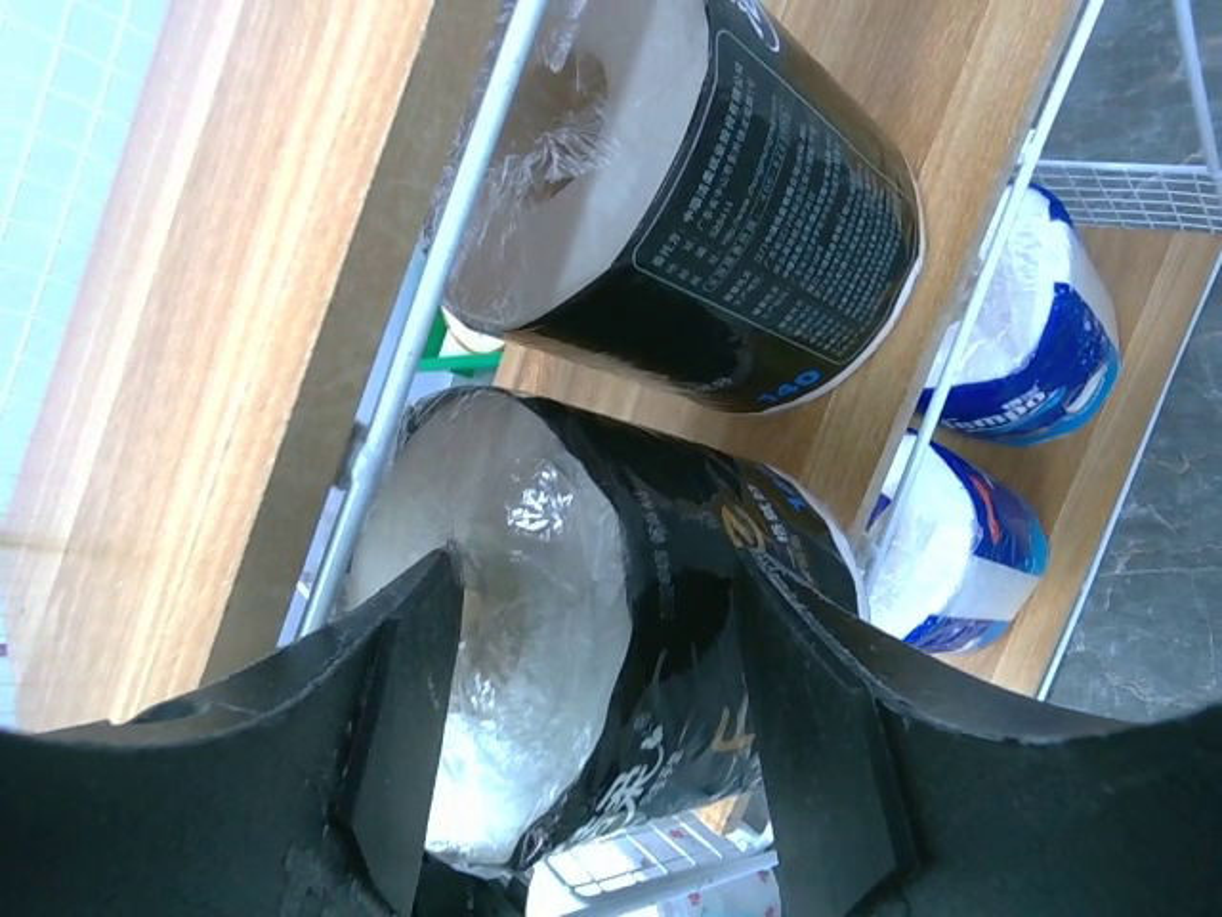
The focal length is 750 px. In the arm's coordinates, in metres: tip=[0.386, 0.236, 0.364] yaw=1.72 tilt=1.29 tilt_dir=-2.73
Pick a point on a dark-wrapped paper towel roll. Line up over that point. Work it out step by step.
Dark-wrapped paper towel roll: pixel (596, 530)
Where the gripper would land: (597, 564)
Gap right in the image ≈ 0.013 m
Gap up in the image ≈ 0.003 m
Image right, in the arm's axes = (cos(yaw), sin(yaw)) = (cos(1.72), sin(1.72)) = (-0.149, 0.989)
Image up, in the arm's axes = (-sin(yaw), cos(yaw)) = (-0.989, -0.149)
Move = gap right × image right + gap up × image up = 0.013 × (-0.149, 0.989) + 0.003 × (-0.989, -0.149) = (-0.005, 0.012) m
New position = tip + move = (0.386, 0.236) + (-0.005, 0.012) = (0.381, 0.248) m
Length of the move = √((-0.005)² + 0.012²) = 0.013 m
Lined up before the move (within 0.02 m)? 0.013 < 0.02, so yes
